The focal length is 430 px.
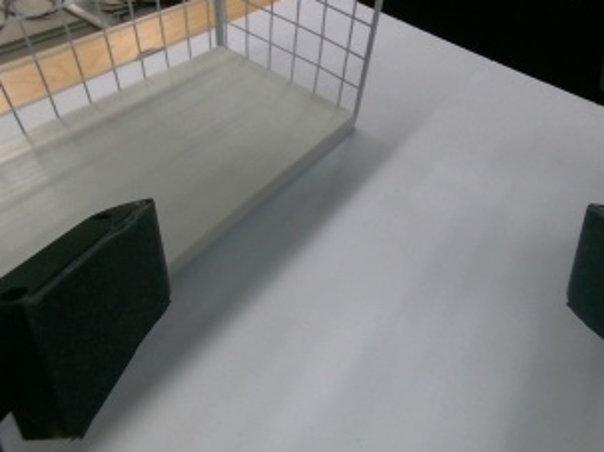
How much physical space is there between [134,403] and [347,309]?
0.396ft

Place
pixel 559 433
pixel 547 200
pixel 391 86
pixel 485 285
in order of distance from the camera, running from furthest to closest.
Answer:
1. pixel 391 86
2. pixel 547 200
3. pixel 485 285
4. pixel 559 433

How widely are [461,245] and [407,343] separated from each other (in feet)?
0.295

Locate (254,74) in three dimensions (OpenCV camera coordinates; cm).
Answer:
(-4.1, -13.3, 38.4)

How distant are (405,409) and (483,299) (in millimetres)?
92

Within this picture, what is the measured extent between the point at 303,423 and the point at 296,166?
17.5cm

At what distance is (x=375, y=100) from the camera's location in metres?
0.401

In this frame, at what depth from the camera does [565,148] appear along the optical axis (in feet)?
1.247

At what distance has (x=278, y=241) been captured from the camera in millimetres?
283

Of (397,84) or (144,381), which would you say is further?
(397,84)

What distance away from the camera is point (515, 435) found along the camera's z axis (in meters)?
0.213

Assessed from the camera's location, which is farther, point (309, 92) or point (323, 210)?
point (309, 92)

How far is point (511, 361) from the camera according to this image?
24.0 centimetres

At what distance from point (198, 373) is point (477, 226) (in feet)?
0.701

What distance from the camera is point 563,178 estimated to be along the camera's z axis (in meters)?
0.351

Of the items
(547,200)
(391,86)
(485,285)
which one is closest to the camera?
(485,285)

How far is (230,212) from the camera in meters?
0.277

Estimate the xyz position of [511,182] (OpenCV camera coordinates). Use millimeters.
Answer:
(173, -36, 343)

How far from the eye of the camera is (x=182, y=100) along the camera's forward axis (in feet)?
1.142

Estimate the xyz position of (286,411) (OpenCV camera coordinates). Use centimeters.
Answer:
(-0.7, 9.2, 21.5)

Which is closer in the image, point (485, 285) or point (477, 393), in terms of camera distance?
point (477, 393)

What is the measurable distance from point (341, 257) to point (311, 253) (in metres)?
0.020

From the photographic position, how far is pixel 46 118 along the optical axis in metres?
0.336
